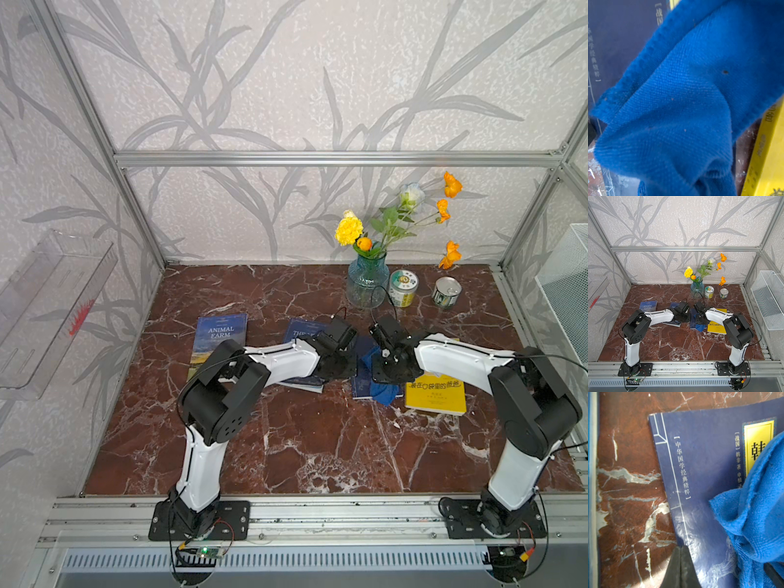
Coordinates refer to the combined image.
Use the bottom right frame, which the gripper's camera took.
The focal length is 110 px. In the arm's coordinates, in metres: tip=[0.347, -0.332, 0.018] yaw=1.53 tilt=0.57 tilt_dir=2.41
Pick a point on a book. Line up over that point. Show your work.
Book: pixel (702, 467)
Where the gripper would land: (678, 547)
Gap right in the image ≈ 0.023 m
Gap up in the image ≈ 0.068 m
Image right, in the arm's axes = (cos(yaw), sin(yaw)) = (cos(1.53), sin(1.53)) = (0.041, 0.999)
Image up, in the arm's axes = (-sin(yaw), cos(yaw)) = (-0.999, 0.041)
Move = gap right × image right + gap up × image up = 0.023 × (0.041, 0.999) + 0.068 × (-0.999, 0.041) = (-0.067, 0.026) m
Goal = tip + move = (0.347, -0.332) + (-0.067, 0.026) = (0.280, -0.306) m
Length of the move = √((-0.067)² + 0.026²) = 0.072 m
Lined up before the move (within 0.02 m)? 0.072 ≥ 0.02, so no
